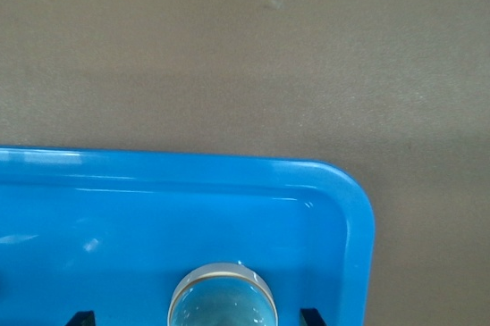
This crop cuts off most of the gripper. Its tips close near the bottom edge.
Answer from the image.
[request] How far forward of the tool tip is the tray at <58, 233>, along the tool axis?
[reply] 4.2 cm along the approach axis.
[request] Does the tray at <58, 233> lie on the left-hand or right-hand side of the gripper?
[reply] left
